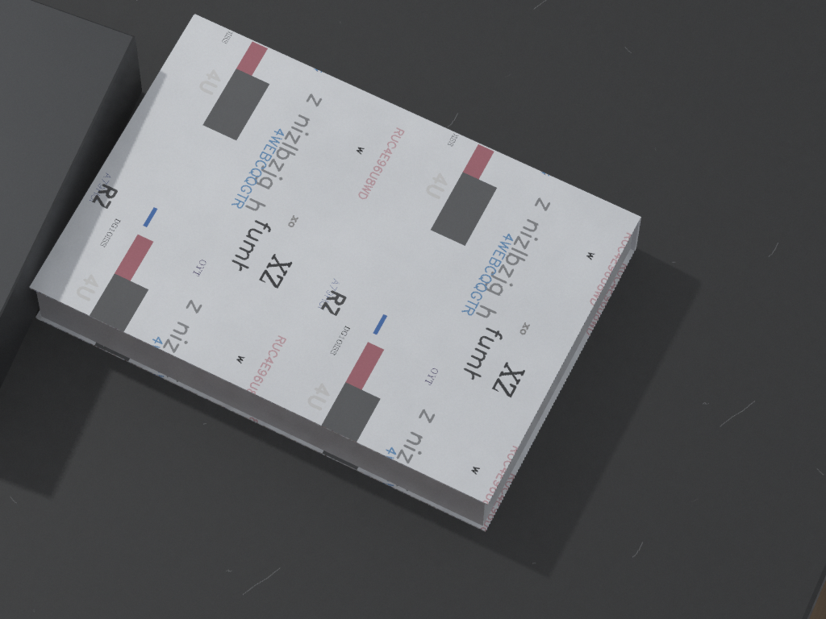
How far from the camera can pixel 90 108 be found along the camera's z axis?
156.3cm

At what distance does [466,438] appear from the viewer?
1.52 metres

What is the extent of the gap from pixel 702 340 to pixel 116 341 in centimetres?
25.1

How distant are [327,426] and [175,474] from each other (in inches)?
2.86

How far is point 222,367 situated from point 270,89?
133 millimetres

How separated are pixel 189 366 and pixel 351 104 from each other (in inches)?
5.43

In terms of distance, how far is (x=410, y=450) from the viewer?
1.52 metres

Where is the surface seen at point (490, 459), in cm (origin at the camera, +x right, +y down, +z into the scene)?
(3.2, 6.2, 152.1)

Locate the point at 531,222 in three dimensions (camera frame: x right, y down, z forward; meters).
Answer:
(0.051, -0.037, 1.566)

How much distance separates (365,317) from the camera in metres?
1.55

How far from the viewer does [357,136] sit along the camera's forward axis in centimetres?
158.2

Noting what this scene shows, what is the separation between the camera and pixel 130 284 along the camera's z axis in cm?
155.2

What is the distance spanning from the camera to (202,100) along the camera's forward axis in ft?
5.21

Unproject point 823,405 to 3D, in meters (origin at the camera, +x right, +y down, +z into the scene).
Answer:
(0.175, 0.041, 1.568)

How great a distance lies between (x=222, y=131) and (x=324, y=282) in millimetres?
84

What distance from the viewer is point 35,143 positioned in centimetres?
155.6

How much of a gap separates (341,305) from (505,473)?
0.10 meters

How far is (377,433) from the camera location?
152.5cm
